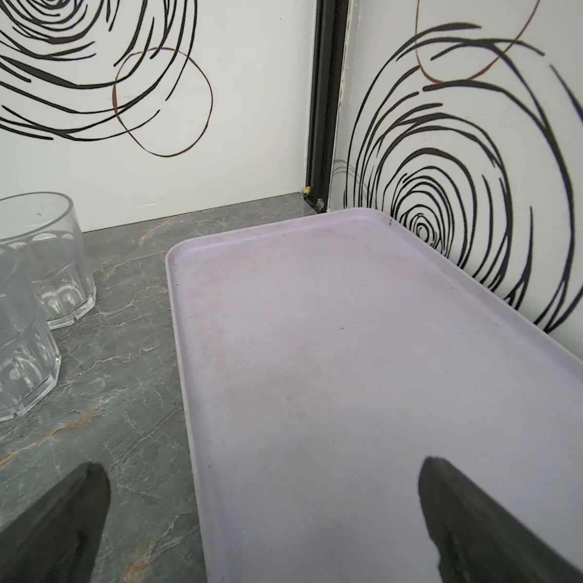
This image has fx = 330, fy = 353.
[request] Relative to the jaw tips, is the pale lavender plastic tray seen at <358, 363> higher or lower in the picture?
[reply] higher
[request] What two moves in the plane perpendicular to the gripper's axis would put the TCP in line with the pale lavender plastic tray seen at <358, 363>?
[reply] 77mm to the right and 74mm down
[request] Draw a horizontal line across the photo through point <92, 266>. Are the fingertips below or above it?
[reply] below
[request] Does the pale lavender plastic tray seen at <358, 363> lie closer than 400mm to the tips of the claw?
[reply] yes
